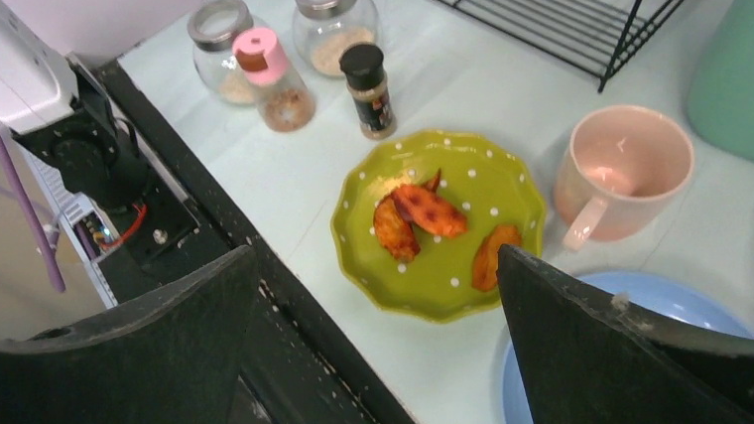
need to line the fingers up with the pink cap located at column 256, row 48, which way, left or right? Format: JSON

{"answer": "left"}

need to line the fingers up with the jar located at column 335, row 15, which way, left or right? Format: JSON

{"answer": "left"}

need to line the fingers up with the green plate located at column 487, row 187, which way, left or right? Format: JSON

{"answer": "right"}

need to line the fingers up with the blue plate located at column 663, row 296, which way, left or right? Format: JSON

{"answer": "right"}

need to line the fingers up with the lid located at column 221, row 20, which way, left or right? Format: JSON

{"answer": "left"}

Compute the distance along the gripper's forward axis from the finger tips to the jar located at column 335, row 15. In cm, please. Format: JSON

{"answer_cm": 35.4}

